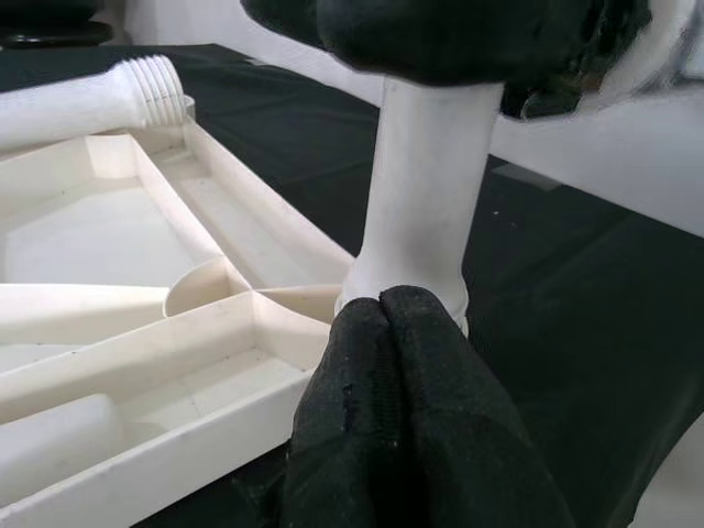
Tell me the distance from the camera to the spot at pixel (x=418, y=204). [centimetres] Just the number. 15.8
Could you estimate how far the spot at pixel (x=688, y=188) is from the camera (centimetres)? Just the number. 36.0
dist the spot at pixel (x=688, y=188) to the spot at pixel (x=418, y=204) (centimetres)? Just the number. 31.9
What's the additional depth of the spot at pixel (x=596, y=186) compared with the spot at pixel (x=122, y=64) (centimetres)? Just the number. 7.7
